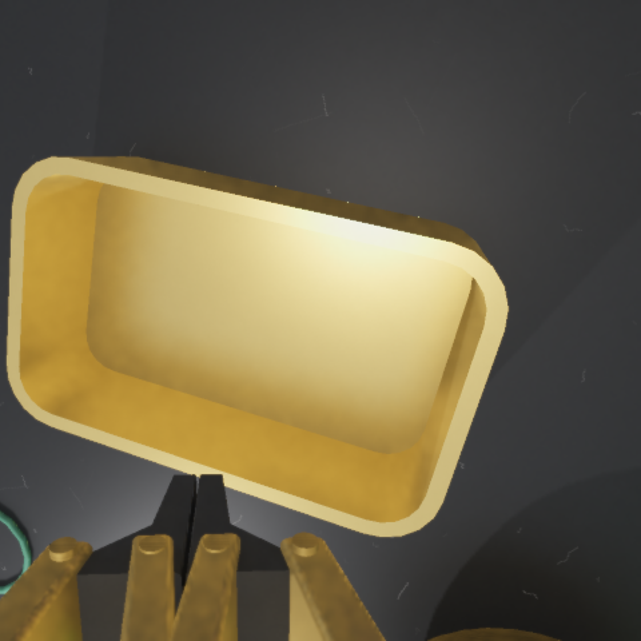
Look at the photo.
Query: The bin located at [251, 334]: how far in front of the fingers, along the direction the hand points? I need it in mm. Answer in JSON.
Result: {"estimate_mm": 149}
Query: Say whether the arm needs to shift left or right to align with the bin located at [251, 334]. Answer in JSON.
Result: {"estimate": "right"}
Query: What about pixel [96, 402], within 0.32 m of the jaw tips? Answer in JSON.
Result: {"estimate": true}
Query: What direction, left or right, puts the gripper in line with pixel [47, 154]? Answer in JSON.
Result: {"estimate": "left"}
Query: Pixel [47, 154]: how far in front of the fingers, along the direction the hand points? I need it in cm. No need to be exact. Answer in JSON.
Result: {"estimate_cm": 18}
